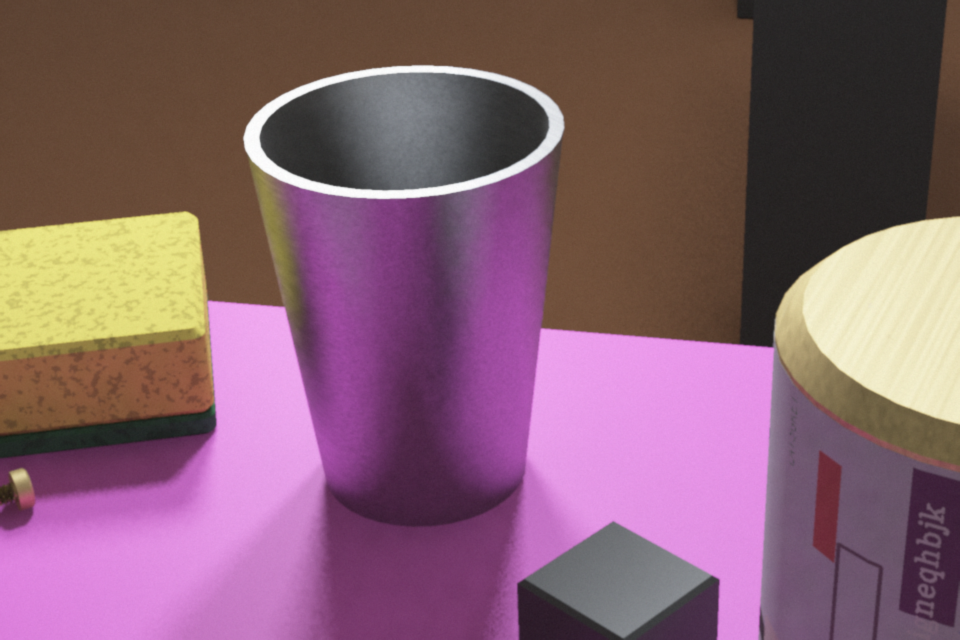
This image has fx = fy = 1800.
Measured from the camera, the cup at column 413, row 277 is 371 millimeters away.
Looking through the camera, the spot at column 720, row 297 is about 1784 millimeters away.
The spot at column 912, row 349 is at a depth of 263 millimeters.
